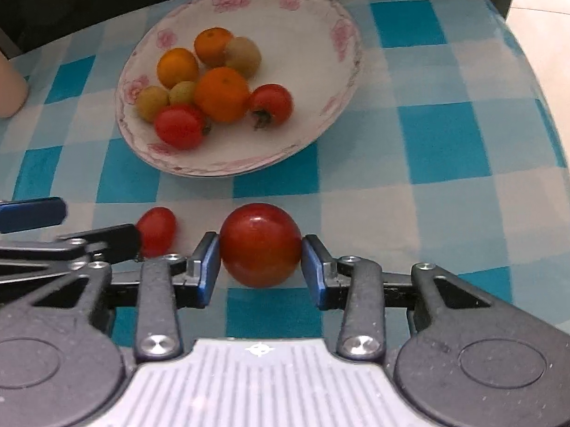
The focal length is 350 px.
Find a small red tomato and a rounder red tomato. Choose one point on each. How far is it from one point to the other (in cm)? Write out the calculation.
Small red tomato: pixel (271, 102), depth ≈ 20.9 cm
Rounder red tomato: pixel (261, 238), depth ≈ 13.7 cm
Gap in the image plane ≈ 6.8 cm
Depth gap = 20.9 - 13.7 = 7.2 cm
Straight-line distance = √(gap in the image plane² + depth gap²) = √(6.8² + 7.2²) = 9.9 cm
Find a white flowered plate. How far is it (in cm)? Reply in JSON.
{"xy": [307, 36], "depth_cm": 25.3}
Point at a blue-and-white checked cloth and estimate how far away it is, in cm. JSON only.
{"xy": [442, 164], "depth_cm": 19.6}
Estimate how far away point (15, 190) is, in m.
0.274
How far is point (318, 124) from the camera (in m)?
0.193
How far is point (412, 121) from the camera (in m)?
0.214
